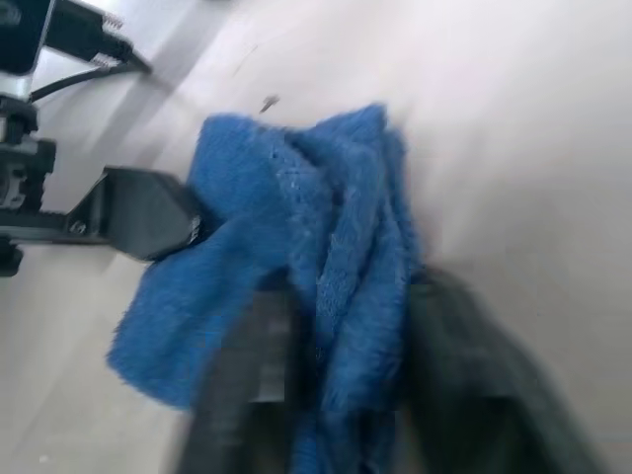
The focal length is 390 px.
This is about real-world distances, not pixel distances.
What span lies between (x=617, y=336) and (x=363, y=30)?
115mm

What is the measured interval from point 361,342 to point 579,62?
86 mm

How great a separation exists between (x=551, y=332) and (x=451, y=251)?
0.083 ft

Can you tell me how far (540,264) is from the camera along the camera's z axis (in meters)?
0.082

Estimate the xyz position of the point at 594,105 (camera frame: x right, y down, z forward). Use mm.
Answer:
(65, -31, 89)

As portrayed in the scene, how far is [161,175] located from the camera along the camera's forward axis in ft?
0.422

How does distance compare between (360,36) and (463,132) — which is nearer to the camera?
(463,132)

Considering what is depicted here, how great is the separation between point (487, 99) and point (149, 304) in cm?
10.6

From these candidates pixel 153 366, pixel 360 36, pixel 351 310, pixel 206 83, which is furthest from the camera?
pixel 206 83

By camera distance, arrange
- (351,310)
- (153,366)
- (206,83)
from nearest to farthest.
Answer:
1. (351,310)
2. (153,366)
3. (206,83)

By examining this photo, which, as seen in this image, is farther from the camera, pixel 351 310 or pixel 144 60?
pixel 144 60

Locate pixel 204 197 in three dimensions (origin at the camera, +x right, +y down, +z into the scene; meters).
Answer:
(-0.032, -0.012, 0.118)

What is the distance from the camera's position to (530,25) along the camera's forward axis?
103 millimetres

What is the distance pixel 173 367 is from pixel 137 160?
0.108m

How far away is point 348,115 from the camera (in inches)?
4.12

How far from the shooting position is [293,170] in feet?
0.298

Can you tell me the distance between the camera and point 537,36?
0.101 meters

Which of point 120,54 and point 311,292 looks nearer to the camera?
point 311,292

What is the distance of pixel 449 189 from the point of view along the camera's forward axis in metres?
0.097

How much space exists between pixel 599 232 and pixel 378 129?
0.053 metres

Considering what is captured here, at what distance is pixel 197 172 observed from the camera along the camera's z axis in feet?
0.397

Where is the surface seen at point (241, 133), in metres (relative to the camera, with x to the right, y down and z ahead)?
(-0.020, -0.029, 0.110)

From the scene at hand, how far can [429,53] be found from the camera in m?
0.116
